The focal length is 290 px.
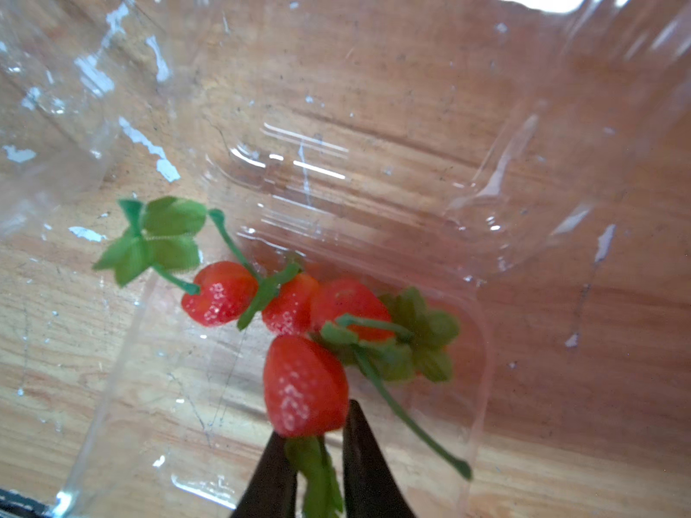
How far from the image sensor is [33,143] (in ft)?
0.350

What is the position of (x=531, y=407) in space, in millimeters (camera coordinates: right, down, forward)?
(70, 53, 117)

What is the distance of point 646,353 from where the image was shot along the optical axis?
112 mm

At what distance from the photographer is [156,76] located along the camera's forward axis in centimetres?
10.1

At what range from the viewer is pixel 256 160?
0.344 feet

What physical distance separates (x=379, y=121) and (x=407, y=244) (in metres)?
0.041

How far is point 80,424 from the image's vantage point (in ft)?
0.419

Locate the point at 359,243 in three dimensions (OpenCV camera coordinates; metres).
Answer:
(0.004, -0.006, 0.109)

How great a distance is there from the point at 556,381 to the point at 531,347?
0.61 inches

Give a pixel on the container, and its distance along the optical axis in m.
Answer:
[303, 171], 0.105 m

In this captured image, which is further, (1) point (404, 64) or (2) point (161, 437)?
(2) point (161, 437)

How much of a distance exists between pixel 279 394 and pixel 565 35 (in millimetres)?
131

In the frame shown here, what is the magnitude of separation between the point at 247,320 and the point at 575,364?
0.118 metres

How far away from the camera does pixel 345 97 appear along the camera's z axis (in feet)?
0.329

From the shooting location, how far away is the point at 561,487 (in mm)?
122

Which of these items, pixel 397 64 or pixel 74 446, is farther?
pixel 74 446

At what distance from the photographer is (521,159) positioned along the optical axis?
10.2 cm

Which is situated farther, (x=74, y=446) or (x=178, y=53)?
(x=74, y=446)
